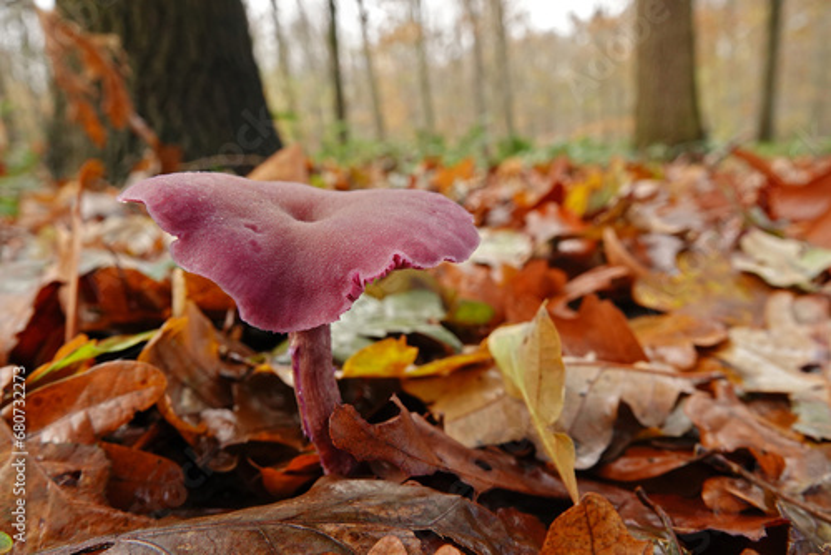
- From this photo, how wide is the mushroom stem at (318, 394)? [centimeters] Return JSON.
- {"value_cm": 0.6}
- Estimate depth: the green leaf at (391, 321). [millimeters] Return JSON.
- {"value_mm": 155}
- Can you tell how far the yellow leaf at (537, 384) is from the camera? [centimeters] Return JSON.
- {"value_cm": 11.7}
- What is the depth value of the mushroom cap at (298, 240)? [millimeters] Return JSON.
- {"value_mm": 100}
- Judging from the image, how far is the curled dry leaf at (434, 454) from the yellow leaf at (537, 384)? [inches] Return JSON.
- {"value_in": 0.8}
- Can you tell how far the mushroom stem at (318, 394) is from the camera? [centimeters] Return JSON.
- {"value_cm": 11.3}
